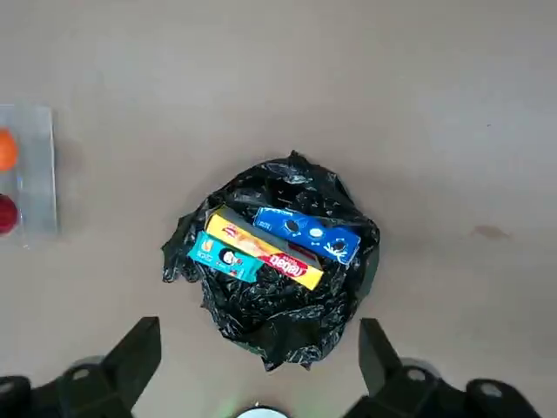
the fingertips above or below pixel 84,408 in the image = above
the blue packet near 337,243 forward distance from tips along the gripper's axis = 0.404 m
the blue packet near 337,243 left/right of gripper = right
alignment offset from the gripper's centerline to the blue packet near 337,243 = 0.096 m right and 0.050 m down
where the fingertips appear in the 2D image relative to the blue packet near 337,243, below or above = below
